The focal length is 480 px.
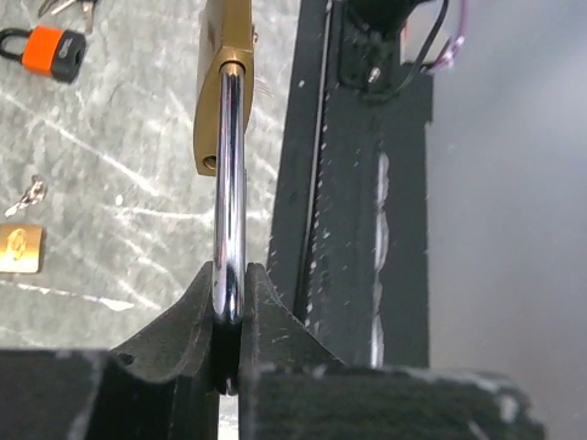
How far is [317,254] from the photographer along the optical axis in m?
0.432

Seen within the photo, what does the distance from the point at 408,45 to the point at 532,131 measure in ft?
0.580

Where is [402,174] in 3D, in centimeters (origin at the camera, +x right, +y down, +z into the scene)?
(10.9, -4.6, 48.9)

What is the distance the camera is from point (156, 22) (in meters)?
0.457

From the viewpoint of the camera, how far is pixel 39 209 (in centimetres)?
36.6

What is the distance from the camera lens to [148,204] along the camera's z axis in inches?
15.63

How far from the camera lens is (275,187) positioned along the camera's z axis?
17.38 inches

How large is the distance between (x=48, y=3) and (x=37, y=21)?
0.023 metres

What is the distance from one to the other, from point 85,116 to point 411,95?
337mm

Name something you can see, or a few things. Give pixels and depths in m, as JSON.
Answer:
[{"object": "orange padlock", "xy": [50, 52], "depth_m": 0.389}, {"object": "loose key", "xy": [29, 191], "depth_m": 0.368}, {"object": "small brass padlock", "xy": [5, 246], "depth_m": 0.341}]

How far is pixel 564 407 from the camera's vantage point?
463mm

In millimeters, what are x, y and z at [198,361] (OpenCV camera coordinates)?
(-15, 23, 75)

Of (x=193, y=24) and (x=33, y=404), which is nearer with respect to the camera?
(x=33, y=404)

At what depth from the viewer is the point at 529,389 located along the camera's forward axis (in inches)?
17.99

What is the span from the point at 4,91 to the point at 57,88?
0.043 m

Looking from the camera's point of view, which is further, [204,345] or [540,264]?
[540,264]

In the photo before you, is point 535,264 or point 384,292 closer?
point 384,292

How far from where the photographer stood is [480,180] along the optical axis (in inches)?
20.48
